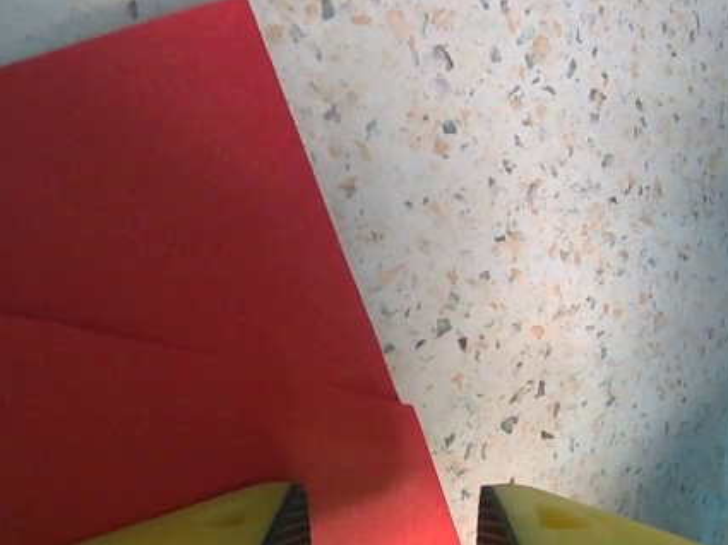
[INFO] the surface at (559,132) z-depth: 12.0 cm
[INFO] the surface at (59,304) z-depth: 7.2 cm
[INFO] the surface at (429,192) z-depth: 10.4 cm
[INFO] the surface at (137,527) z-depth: 7.6 cm
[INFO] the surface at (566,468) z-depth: 13.4 cm
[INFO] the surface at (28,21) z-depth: 6.9 cm
